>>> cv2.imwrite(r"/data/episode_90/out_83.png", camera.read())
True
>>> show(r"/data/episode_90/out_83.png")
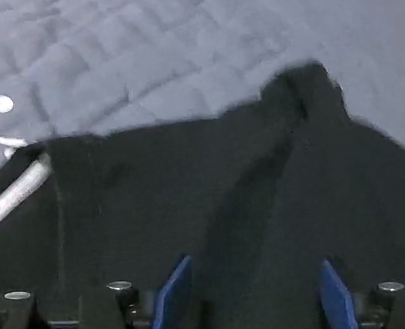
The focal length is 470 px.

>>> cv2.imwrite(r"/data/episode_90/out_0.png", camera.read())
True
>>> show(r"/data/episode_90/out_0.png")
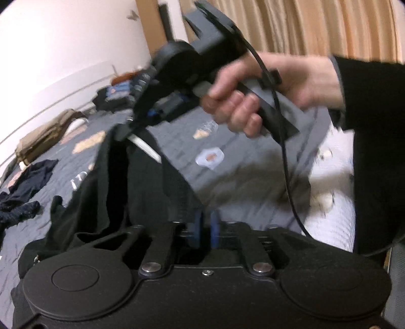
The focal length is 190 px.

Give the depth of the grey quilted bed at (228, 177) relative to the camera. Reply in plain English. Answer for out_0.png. The camera's distance to the grey quilted bed at (228, 177) comes out to 33.9 cm.
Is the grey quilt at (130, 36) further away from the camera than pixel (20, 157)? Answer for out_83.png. yes
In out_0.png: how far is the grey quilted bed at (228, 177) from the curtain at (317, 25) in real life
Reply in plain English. The straight-line distance between the curtain at (317, 25) and the grey quilted bed at (228, 177) is 138.5 cm.
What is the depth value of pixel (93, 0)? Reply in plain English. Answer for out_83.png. Pixel (93, 0) has a depth from the camera of 43.1 cm.
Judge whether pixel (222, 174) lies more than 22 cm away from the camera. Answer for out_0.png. yes
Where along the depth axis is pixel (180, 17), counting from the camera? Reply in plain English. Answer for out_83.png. Relative to the camera, pixel (180, 17) sits at a depth of 40.2 cm.
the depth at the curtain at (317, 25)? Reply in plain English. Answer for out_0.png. Seen from the camera, the curtain at (317, 25) lies at a depth of 89.7 cm.
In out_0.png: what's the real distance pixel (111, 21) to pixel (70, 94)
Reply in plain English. Pixel (111, 21) and pixel (70, 94) sit about 100.0 cm from each other.
